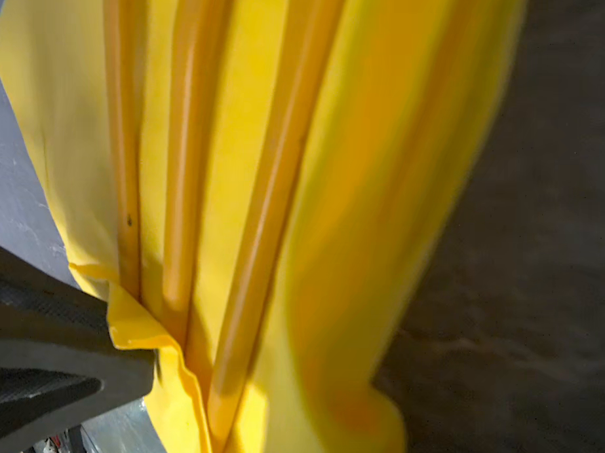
[INFO] farther object (the spot at [198, 334] | the spot at [527, 412]): The spot at [198, 334].
[INFO] viewer distance to the spot at [257, 199]: 7.6cm.
[INFO] distance the spot at [198, 334] to the spot at [435, 342]: 5.8cm.
